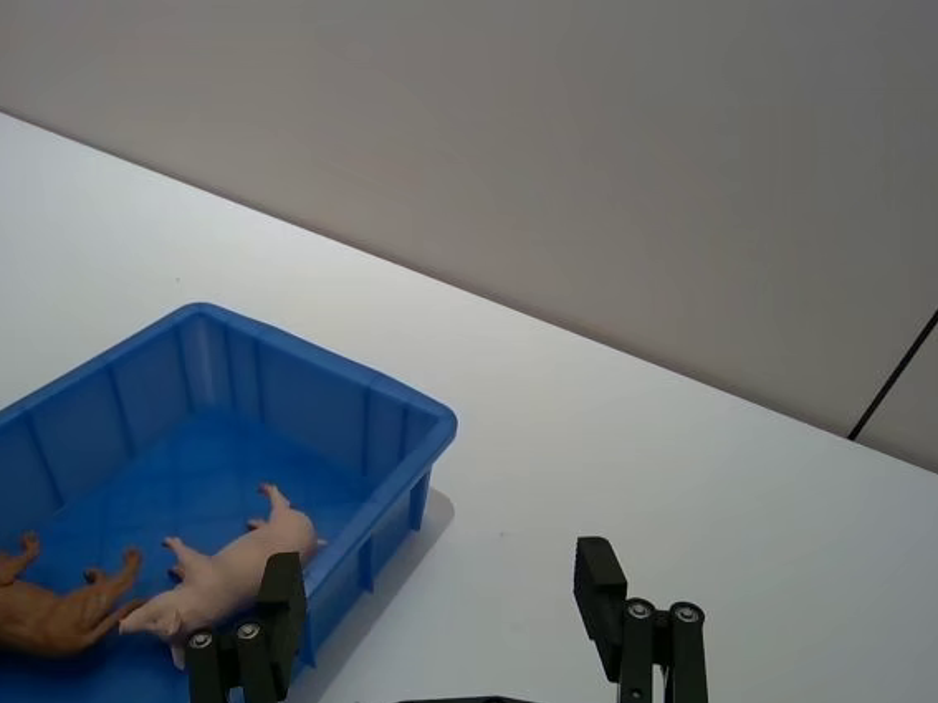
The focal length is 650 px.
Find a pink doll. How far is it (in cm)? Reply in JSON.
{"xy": [244, 564], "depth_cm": 30.0}
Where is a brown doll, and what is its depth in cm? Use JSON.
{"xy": [19, 611], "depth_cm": 26.6}
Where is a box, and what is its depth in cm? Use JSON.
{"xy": [374, 397], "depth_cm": 34.2}
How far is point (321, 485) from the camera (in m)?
0.374
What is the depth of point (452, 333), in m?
0.514
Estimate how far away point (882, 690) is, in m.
0.312
